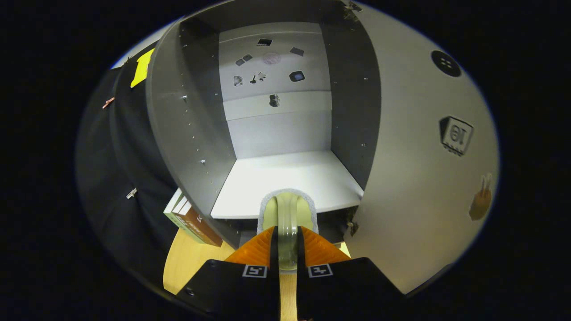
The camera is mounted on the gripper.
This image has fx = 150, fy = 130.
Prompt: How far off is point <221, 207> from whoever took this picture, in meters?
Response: ~0.291 m

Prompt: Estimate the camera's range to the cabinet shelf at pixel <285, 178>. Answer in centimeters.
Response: ~38.2 cm

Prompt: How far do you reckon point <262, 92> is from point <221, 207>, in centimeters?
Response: ~37.6 cm

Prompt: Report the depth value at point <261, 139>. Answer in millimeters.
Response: ~464 mm

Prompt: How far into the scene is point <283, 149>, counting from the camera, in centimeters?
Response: ~49.3 cm

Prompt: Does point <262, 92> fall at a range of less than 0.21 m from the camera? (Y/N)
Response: N

